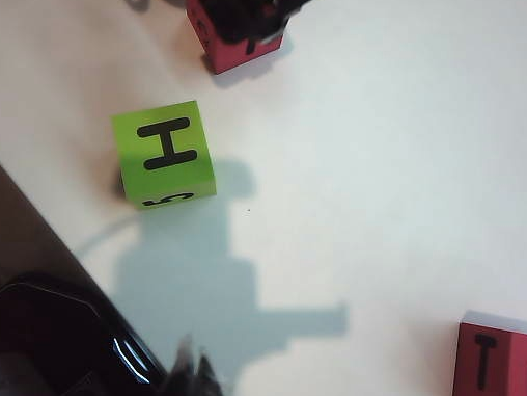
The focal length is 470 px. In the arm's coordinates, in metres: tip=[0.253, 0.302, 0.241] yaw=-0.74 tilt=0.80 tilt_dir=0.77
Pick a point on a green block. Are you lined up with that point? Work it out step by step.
Green block: at (161, 141)
Spot straight below the gripper: (206, 321)
Offset right in the image ~ -0.029 m
Offset up in the image ~ 0.100 m
Image right, in the arm's axes = (cos(yaw), sin(yaw)) = (cos(-0.74), sin(-0.74)) = (0.738, -0.674)
Image up, in the arm's axes = (-sin(yaw), cos(yaw)) = (0.674, 0.738)
Move = offset right * image right + offset up * image up = -0.029 * (0.738, -0.674) + 0.100 * (0.674, 0.738) = (0.046, 0.093) m
Goal = tip + move = (0.253, 0.302) + (0.046, 0.093) = (0.299, 0.395) m
Length of the move = sqrt(0.046**2 + 0.093**2) = 0.104 m
Lined up (within 0.02 m)? 0.104 >= 0.02, so no
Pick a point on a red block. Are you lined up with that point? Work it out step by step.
Red block: at (508, 371)
Spot straight below the gripper: (206, 321)
Offset right in the image ~ 0.163 m
Offset up in the image ~ -0.019 m
Image right, in the arm's axes = (cos(yaw), sin(yaw)) = (cos(-0.74), sin(-0.74)) = (0.738, -0.674)
Image up, in the arm's axes = (-sin(yaw), cos(yaw)) = (0.674, 0.738)
Move = offset right * image right + offset up * image up = 0.163 * (0.738, -0.674) + (-0.019) * (0.674, 0.738) = (0.107, -0.124) m
Goal = tip + move = (0.253, 0.302) + (0.107, -0.124) = (0.360, 0.178) m
Length of the move = sqrt(0.107**2 + (-0.124)**2) = 0.164 m
Lined up (within 0.02 m)? 0.164 >= 0.02, so no
